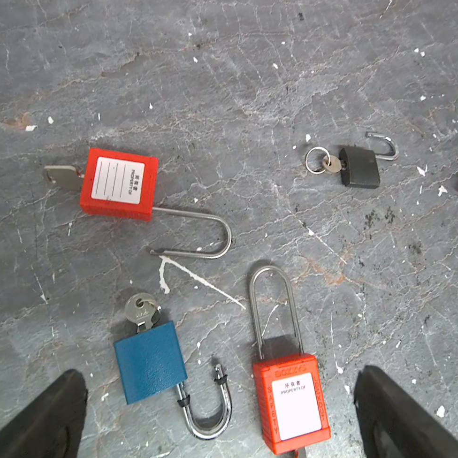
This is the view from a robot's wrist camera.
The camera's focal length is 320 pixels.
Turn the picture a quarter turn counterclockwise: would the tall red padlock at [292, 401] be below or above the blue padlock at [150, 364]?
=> above
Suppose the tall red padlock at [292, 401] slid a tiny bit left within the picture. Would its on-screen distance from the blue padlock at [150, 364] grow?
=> no
